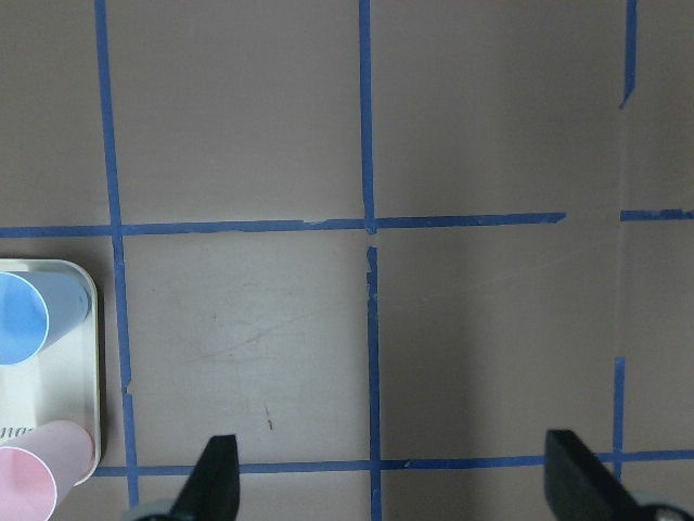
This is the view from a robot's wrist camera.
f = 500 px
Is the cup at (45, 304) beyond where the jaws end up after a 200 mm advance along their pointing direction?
Yes.
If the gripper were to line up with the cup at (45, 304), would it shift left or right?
The cup at (45, 304)? left.
